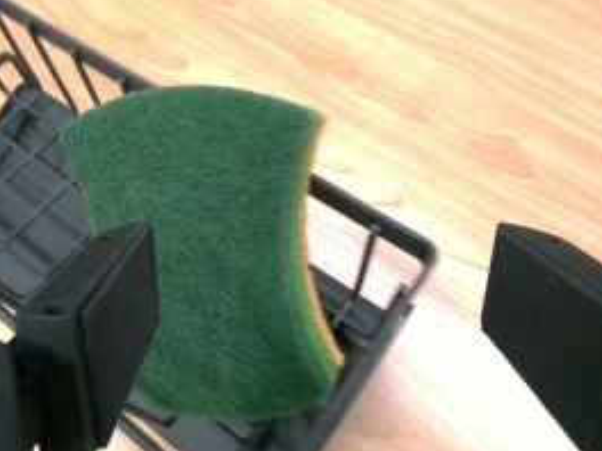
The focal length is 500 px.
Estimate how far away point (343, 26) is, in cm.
33.5
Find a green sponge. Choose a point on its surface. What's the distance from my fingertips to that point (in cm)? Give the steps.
Where the fingertips would meet: at (318, 265), depth ≈ 11.2 cm
Green sponge: at (190, 156), depth ≈ 13.7 cm
Ahead = object depth - fingertip depth = 13.7 - 11.2 = 2.5 cm
Right of the fingertips ≈ -3.3 cm
Down from the fingertips ≈ -2.9 cm
Straight-line distance = √(ahead² + right² + down²) = √(2.5² + (-3.3)² + (-2.9)²) = 5.1 cm
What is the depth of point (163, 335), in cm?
15.0
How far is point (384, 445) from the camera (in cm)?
21.3
